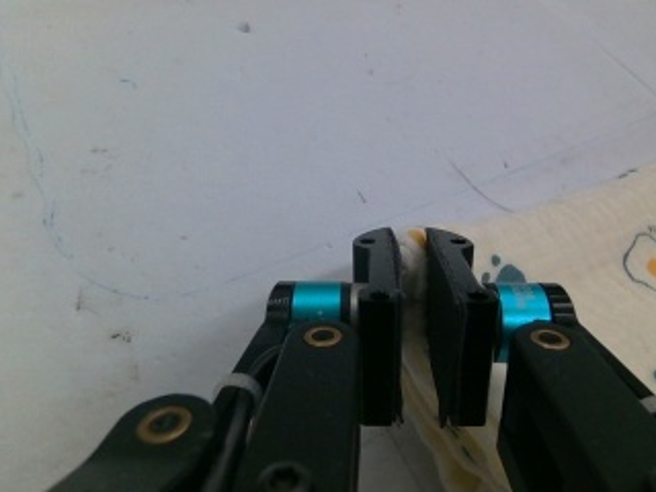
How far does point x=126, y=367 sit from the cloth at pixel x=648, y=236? The distance is about 15.6cm.
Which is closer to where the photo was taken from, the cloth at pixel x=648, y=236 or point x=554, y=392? Closer: point x=554, y=392
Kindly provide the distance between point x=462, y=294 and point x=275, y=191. Roughly 8.9cm in a straight line.
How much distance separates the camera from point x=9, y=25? Close to 17.8cm.
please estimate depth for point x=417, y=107 About 18.7cm from the camera.
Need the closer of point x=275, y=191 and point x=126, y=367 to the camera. It looks like point x=126, y=367 is nearer.
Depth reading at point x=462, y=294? About 7.8cm from the camera.
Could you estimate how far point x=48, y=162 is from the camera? About 14.6cm.
